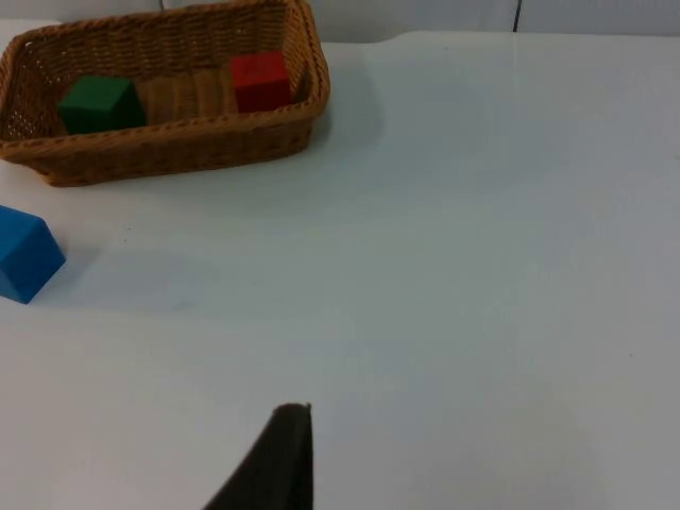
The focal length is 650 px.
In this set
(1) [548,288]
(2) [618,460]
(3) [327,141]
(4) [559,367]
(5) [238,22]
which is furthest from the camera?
(5) [238,22]

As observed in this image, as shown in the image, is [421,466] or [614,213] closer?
[421,466]

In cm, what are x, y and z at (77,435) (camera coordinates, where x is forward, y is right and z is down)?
(42.7, -17.1, 10.6)

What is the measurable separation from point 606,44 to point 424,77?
0.201 meters

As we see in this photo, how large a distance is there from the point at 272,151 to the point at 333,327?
195mm

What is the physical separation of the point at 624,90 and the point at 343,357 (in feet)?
1.342

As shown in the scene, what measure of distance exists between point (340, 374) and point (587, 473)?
16.5 centimetres

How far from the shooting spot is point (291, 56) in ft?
2.135

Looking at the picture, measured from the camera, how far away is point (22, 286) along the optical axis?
491 millimetres

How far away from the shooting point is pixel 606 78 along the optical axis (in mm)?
655

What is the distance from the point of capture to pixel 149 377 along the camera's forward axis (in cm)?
45.2

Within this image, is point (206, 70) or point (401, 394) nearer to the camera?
point (401, 394)

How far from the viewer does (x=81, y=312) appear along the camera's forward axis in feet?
1.615

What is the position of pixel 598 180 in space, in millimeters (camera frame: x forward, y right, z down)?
(561, 223, -80)

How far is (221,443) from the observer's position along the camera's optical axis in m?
0.418

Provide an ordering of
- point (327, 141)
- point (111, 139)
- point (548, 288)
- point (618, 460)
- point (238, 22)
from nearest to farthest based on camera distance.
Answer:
1. point (618, 460)
2. point (548, 288)
3. point (111, 139)
4. point (327, 141)
5. point (238, 22)

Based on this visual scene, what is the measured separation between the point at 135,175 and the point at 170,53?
0.156 metres

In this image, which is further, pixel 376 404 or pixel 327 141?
pixel 327 141

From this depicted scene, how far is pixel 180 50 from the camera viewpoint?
2.165ft

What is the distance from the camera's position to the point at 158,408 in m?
0.436

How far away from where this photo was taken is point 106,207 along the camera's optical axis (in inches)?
22.27

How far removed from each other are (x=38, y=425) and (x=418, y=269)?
0.289 meters

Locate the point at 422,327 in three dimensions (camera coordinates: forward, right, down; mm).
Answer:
(469, 60, 39)
